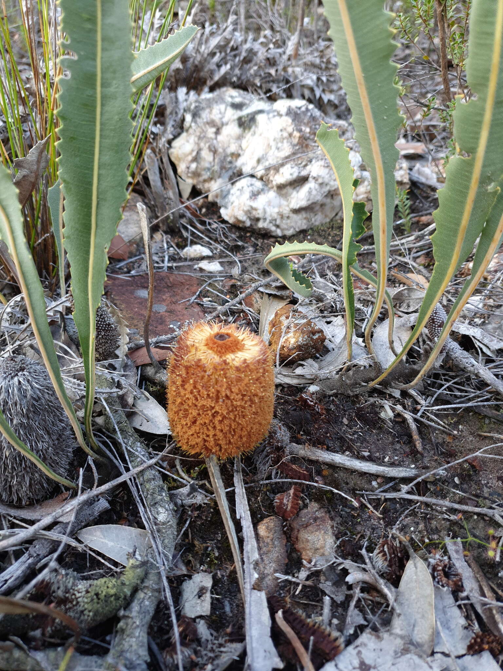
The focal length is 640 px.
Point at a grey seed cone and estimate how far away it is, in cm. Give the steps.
Pixel: (102, 332)
Edges: (68, 295), (116, 349)
Apparent size = sqrt((116 - 68)^2 + (349 - 295)^2) = 72 px
True size: about 5.3 cm
Depth = focal length * true size / apparent size = 640 * 5.3 / 72 = 47.1 cm
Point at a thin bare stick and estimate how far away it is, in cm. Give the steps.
Pixel: (150, 280)
Edges: (142, 202), (157, 369)
Apparent size = sqrt((157 - 142)^2 + (369 - 202)^2) = 168 px
True size: about 10.6 cm
Depth = focal length * true size / apparent size = 640 * 10.6 / 168 = 40.4 cm
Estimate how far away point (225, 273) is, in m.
0.650
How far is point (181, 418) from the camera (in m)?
0.394
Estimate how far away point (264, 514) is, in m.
0.412
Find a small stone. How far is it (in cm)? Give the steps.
Pixel: (294, 335)
Edges: (273, 316), (314, 355)
Apparent size = sqrt((314 - 273)^2 + (355 - 316)^2) = 57 px
True size: about 4.4 cm
Depth = focal length * true size / apparent size = 640 * 4.4 / 57 = 49.4 cm
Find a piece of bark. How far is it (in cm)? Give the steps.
Pixel: (270, 554)
Edges: (268, 596), (272, 517)
Apparent size = sqrt((272 - 268)^2 + (596 - 517)^2) = 79 px
True size: about 4.8 cm
Depth = focal length * true size / apparent size = 640 * 4.8 / 79 = 38.9 cm
